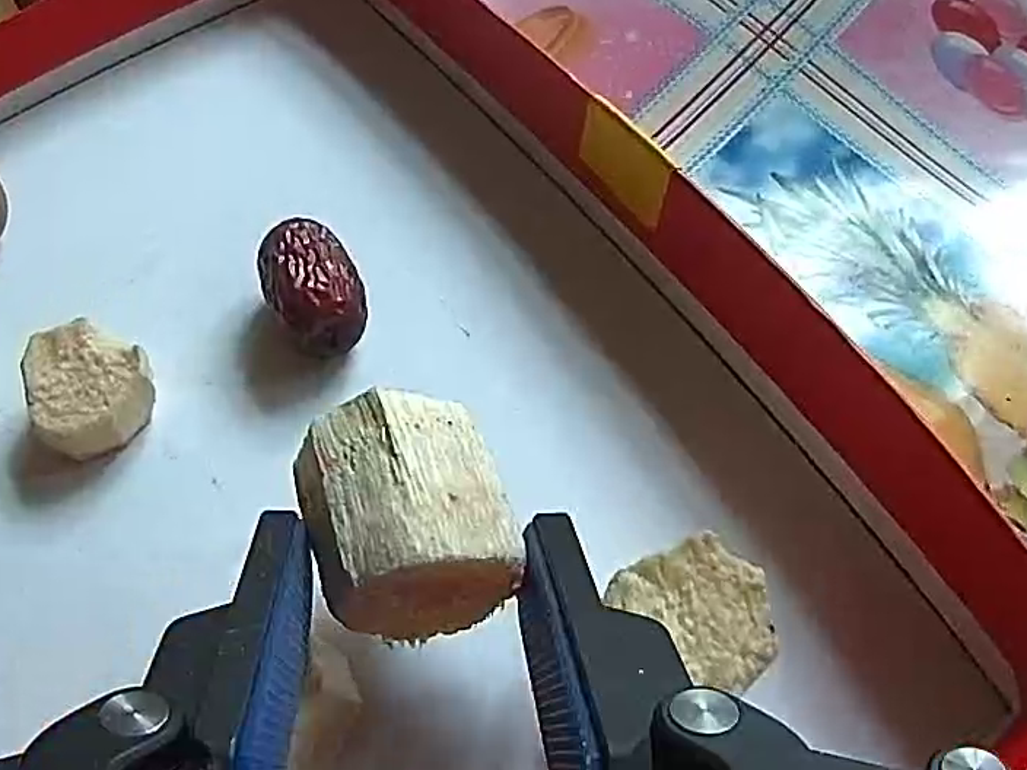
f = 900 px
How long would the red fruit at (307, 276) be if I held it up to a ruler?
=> 0.027 meters
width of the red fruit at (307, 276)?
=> 0.017 meters
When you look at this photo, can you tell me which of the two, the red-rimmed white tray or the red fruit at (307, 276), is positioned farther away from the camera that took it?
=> the red-rimmed white tray
